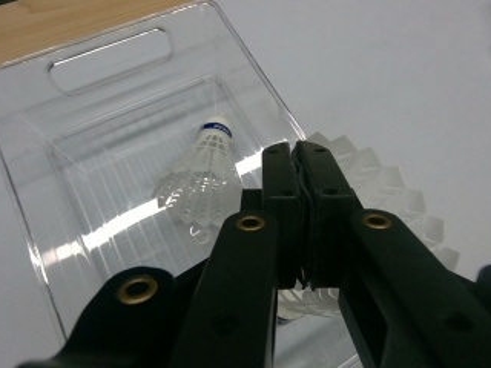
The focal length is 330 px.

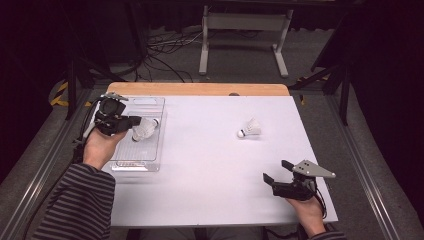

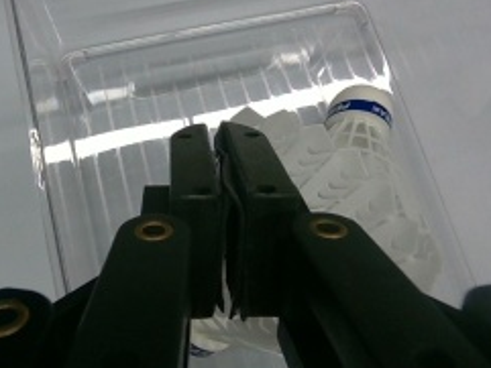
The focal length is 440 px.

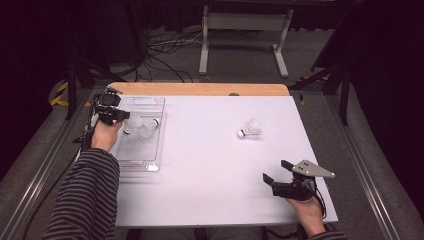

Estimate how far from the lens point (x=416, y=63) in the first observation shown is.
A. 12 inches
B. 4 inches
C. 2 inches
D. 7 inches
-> A.
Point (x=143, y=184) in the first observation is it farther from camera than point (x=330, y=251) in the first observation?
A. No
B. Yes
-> B.
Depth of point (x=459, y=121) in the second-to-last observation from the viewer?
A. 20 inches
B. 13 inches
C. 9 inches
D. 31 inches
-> C.
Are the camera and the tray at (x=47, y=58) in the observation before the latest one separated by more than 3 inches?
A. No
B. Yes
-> B.
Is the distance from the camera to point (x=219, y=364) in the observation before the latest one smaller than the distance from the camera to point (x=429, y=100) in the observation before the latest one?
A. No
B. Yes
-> B.
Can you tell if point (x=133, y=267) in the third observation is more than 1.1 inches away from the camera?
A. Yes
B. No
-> A.
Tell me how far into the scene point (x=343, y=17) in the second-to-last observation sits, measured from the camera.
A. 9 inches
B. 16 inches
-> A.
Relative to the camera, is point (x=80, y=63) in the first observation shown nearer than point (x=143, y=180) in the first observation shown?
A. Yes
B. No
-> B.
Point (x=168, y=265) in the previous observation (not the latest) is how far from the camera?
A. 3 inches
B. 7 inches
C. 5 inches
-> A.
